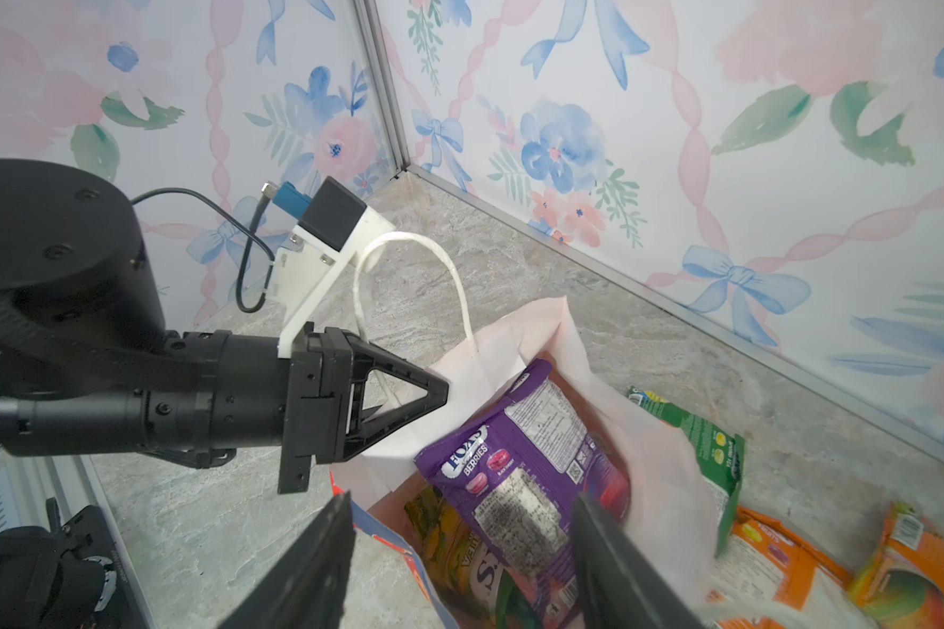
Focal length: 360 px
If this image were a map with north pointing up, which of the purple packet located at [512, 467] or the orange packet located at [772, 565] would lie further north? the purple packet
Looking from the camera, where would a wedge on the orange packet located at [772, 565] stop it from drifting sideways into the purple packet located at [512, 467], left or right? left
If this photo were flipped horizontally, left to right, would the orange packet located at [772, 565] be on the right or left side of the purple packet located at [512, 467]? left
